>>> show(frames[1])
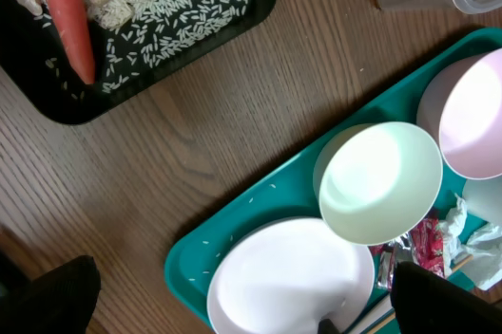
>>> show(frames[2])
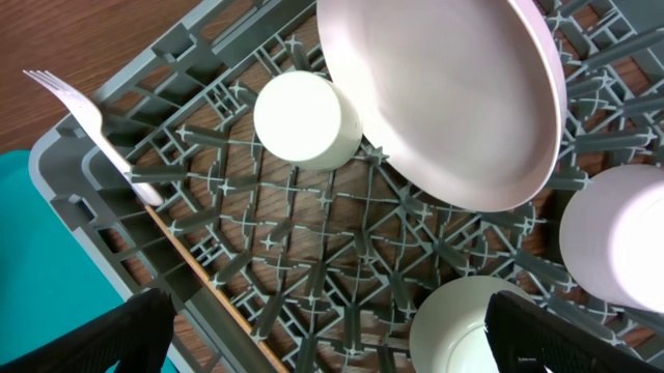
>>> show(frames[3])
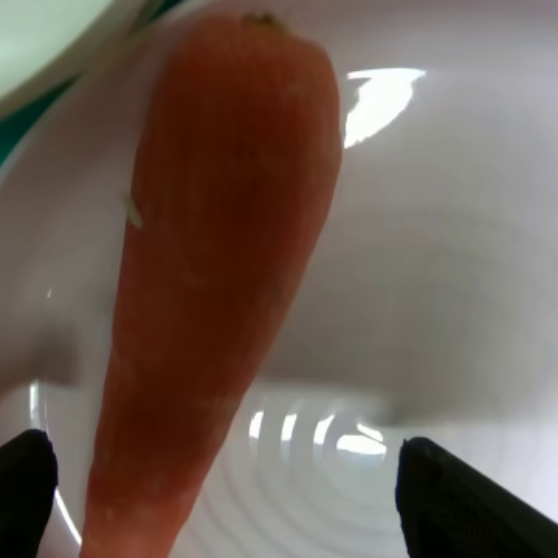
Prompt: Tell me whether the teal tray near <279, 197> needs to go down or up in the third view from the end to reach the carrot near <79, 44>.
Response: up

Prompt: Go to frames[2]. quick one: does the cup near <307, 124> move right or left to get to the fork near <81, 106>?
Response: left

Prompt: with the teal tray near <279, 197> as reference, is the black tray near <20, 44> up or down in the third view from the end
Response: up

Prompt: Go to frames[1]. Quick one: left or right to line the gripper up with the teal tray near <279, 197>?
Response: right

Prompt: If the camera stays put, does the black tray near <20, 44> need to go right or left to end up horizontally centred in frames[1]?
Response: right

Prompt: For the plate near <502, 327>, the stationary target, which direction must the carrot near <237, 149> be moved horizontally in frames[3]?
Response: right

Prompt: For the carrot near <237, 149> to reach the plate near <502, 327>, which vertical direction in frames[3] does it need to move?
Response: down

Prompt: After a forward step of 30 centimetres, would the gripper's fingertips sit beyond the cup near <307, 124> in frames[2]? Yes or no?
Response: yes

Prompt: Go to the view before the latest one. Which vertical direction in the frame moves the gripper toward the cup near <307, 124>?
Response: up

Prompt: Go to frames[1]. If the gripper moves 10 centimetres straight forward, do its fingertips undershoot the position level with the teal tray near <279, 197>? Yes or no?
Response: yes

